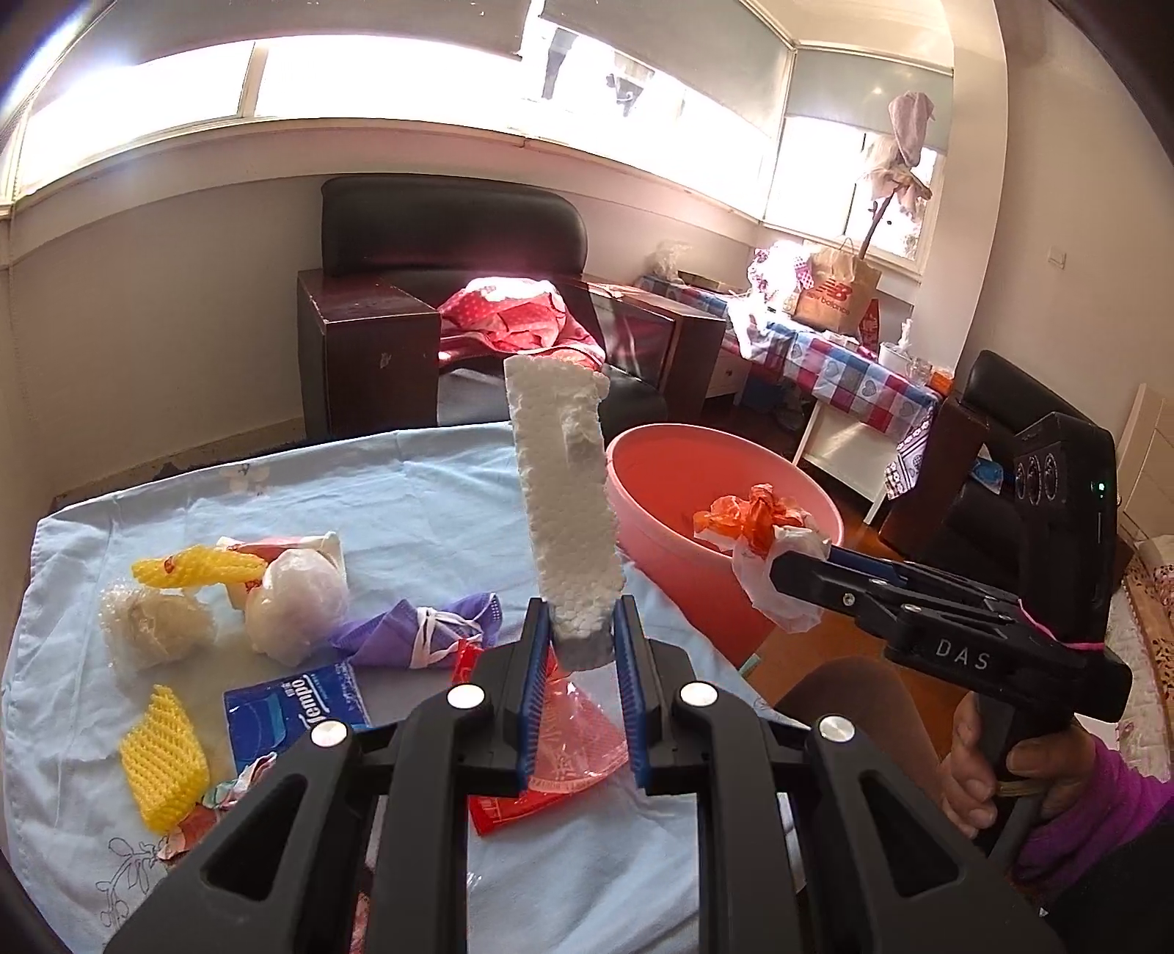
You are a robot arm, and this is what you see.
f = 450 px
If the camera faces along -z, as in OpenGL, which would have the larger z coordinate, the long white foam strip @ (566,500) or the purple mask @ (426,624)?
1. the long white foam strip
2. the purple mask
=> 1
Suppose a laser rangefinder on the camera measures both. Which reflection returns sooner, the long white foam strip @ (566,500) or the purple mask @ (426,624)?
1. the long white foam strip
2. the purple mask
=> 1
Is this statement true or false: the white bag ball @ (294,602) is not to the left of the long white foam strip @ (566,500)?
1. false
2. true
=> 1
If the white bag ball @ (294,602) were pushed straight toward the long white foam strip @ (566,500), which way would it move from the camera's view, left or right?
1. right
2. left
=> 1
